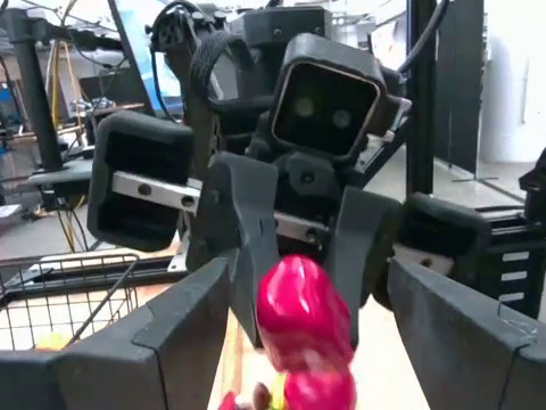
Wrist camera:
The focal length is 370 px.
[request] How far would I have to move to get from the spot at pixel [506, 156] to the spot at pixel [340, 123] in a straight line in inches? No need to be exact. Don't use digits.
[reply] one hundred sixty-six inches
[request] Estimate depth: the spot at pixel [164, 153]. Report lengths in inches. No need to be exact. Don't use digits.
[reply] seven inches
[request] What depth would a depth sensor at the camera report for the spot at pixel [370, 342] in inches? No need to be exact. Don't use digits.
[reply] eighteen inches
